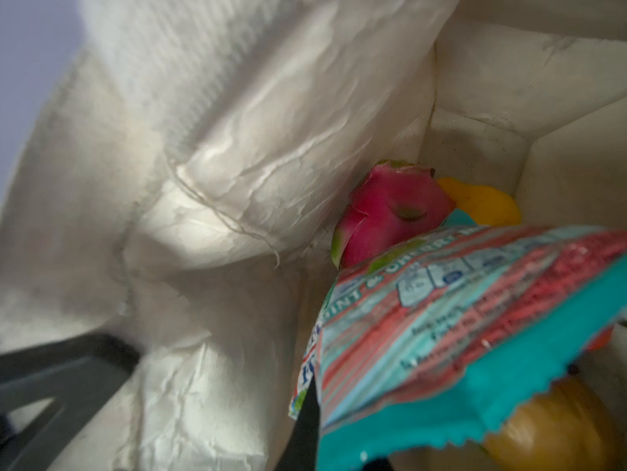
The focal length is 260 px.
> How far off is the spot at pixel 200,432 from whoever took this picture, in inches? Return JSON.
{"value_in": 4.3}
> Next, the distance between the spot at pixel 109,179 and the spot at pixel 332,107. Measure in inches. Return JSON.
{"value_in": 2.3}
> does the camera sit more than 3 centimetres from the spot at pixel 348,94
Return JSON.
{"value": true}
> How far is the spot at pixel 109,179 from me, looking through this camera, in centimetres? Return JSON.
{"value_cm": 7.0}
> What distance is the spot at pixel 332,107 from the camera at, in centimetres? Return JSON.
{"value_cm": 6.5}
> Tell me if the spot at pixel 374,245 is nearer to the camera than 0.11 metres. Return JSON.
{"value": false}
